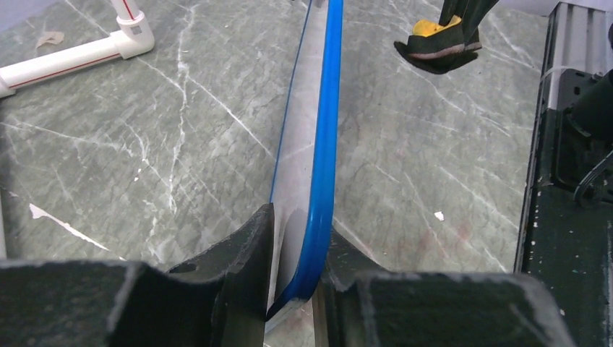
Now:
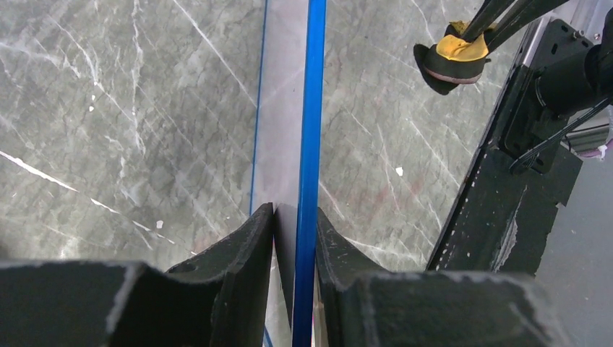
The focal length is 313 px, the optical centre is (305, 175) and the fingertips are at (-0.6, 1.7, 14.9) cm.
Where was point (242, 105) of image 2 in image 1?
[268, 167]
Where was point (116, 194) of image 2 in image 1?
[143, 252]
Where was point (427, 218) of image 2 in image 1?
[488, 266]
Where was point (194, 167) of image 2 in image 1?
[220, 223]
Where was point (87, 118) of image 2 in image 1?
[131, 187]
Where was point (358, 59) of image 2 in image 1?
[374, 121]
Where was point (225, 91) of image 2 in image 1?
[253, 156]
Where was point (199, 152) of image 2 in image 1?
[225, 209]
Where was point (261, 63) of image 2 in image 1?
[283, 131]
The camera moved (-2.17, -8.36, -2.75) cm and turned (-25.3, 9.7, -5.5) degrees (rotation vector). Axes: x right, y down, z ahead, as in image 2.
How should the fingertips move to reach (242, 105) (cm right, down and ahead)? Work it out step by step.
In image 1: (268, 167)
Lens distortion: small
Corrected for the turn = (268, 167) rotated by (25.3, -9.7, 5.5) degrees = (212, 6)
Parallax in y = 6 - 105 = -99 px
Pixels from centre = 6 - 175 = -169 px
Depth = (focal length * move down - pixels from centre * move ahead) / parallax = (313 * (-8.36) - (-169) * (-2.75)) / (-99) = (-2616.68 - 464.75) / (-99) = -3081.43 / (-99) = 31.1 cm
Right of the camera = (x - centre x) * depth / focal length = (242 - 305) * 31.1 / 313 = -6.3 cm
Down from the camera = (y - centre y) * depth / focal length = (105 - 175) * 31.1 / 313 = -7.0 cm
Offset = (right, down, depth) - fingertips = (-6.3, -7.0, 31.1) - (-0.6, 1.7, 14.9) = (-5.7, -8.7, 16.2) cm
Is that point where the fingertips would close? no
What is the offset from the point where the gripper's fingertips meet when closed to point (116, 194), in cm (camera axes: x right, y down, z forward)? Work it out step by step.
In image 1: (143, 252)
Lens distortion: small
Corrected for the turn = (143, 252) rotated by (25.3, -9.7, 5.5) degrees = (67, 91)
Parallax in y = 91 - 194 = -103 px
Pixels from centre = 91 - 175 = -84 px
Depth = (focal length * move down - pixels from centre * move ahead) / parallax = (313 * (-8.36) - (-84) * (-2.75)) / (-103) = (-2616.68 - 231) / (-103) = -2847.68 / (-103) = 27.6 cm
Right of the camera ≈ -16.8 cm
Down from the camera ≈ 1.7 cm
Offset = (right, down, depth) - fingertips = (-16.8, 1.7, 27.6) - (-0.6, 1.7, 14.9) = (-16.2, 0.0, 12.7) cm
Is that point where the fingertips would close? no
